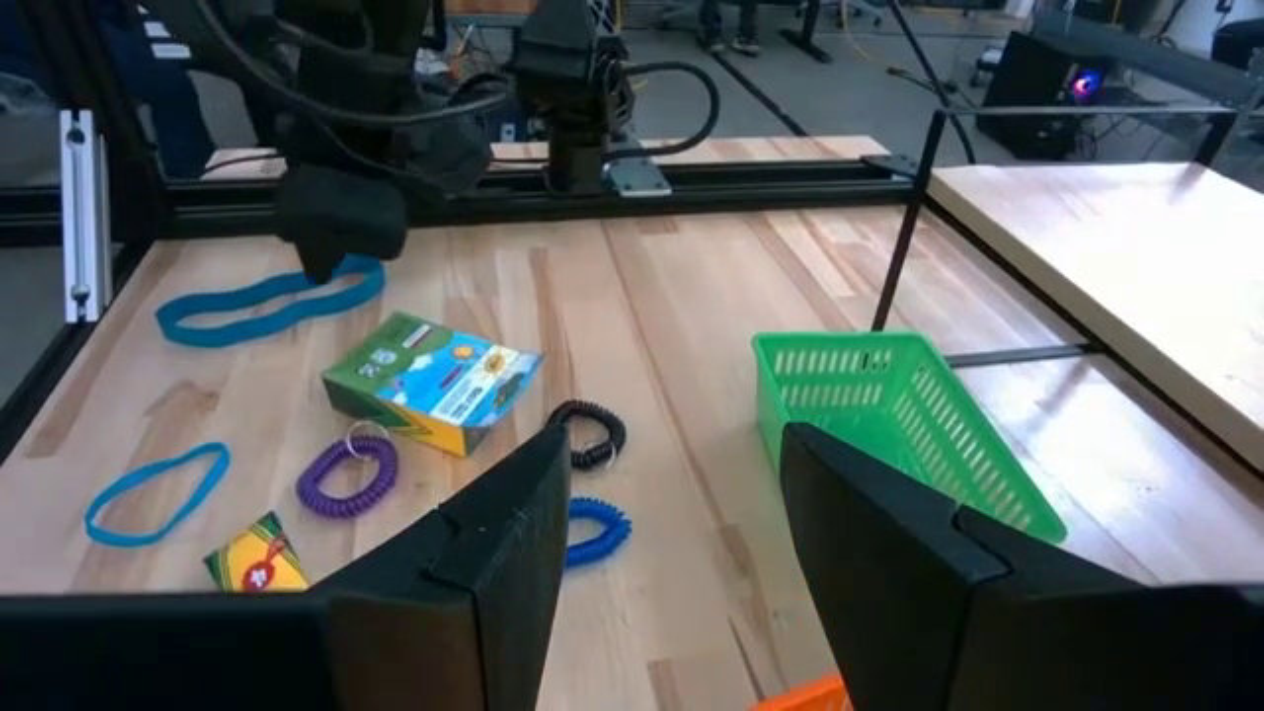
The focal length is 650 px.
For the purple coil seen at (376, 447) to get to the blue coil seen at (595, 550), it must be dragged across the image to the right.
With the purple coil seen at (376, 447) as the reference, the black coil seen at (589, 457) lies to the right in the picture.
